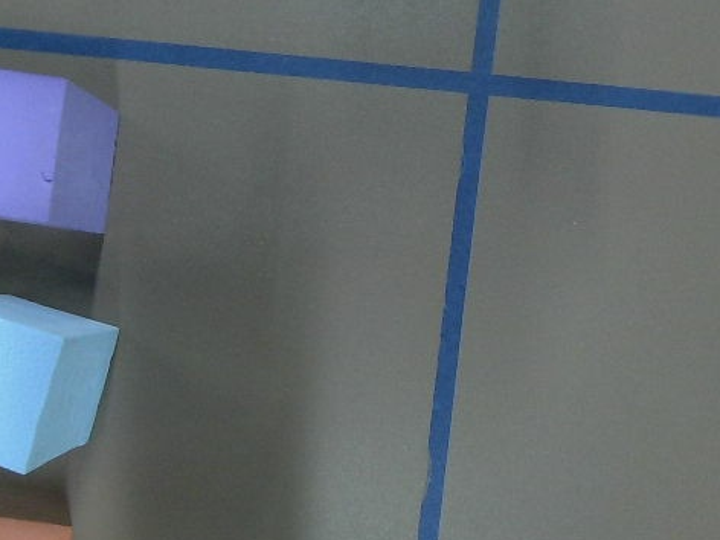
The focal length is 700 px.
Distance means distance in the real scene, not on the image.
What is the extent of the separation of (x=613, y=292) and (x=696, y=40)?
129mm

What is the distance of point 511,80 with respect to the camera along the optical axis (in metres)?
0.351

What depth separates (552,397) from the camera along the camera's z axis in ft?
1.140

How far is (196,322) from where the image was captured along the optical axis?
1.156 ft

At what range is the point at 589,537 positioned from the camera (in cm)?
34.6

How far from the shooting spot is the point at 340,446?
1.146 feet

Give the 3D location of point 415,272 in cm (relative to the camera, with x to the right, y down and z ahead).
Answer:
(2.8, 0.1, 35.0)

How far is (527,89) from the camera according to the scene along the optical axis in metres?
0.351

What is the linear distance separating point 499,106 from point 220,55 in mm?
140

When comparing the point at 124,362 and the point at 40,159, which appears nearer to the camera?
the point at 40,159

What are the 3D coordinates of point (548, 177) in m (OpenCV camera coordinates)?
(0.093, -0.045, 0.350)

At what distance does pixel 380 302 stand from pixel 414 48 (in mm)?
127

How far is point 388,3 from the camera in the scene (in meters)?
0.353

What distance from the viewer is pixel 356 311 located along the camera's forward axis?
0.351 m

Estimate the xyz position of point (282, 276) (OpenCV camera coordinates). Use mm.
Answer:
(-39, 4, 352)

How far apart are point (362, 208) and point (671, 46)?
0.170m

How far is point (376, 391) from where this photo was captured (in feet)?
1.147

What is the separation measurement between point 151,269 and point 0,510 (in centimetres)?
14.6

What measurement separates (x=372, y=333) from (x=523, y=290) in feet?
0.255
